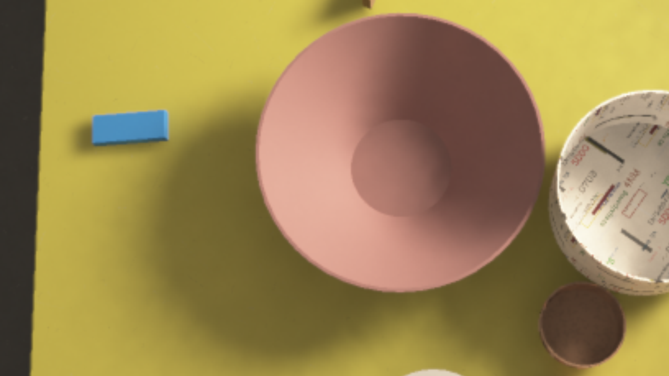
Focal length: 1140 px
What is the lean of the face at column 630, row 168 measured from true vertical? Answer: 90°
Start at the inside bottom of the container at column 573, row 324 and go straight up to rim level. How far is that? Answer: 2.2 cm
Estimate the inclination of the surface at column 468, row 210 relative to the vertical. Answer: 49°
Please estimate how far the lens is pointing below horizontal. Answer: 75°
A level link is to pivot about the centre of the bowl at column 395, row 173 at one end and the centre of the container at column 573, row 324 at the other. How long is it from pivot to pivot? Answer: 19.6 cm
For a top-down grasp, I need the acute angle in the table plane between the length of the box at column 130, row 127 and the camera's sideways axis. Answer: 3°
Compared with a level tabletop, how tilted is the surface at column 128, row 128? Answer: 0°
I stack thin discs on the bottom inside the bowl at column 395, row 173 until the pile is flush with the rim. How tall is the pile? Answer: 6.1 cm
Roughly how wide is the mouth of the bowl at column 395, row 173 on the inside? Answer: 22.4 cm
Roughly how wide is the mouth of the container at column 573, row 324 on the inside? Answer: 6.4 cm
